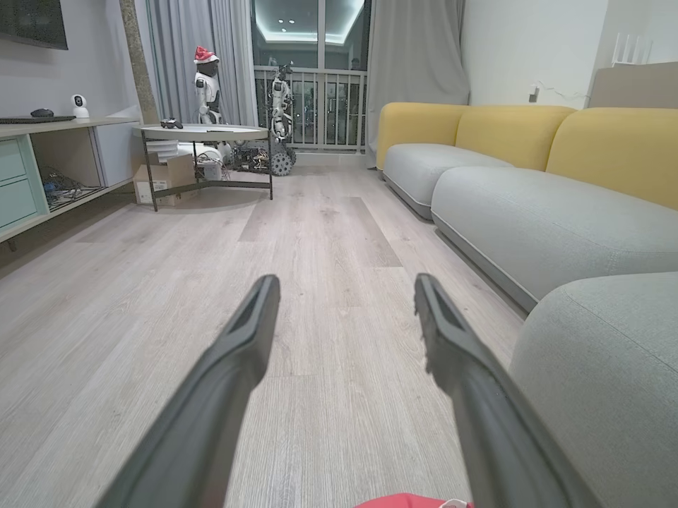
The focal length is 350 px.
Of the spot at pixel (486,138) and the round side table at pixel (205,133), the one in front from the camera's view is the round side table at pixel (205,133).
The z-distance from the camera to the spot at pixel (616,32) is 172 cm.
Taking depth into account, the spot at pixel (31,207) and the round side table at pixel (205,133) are 94 cm apart.
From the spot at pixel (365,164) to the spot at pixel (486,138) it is 161 cm.
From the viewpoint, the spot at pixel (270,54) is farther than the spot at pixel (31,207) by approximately 219 cm.
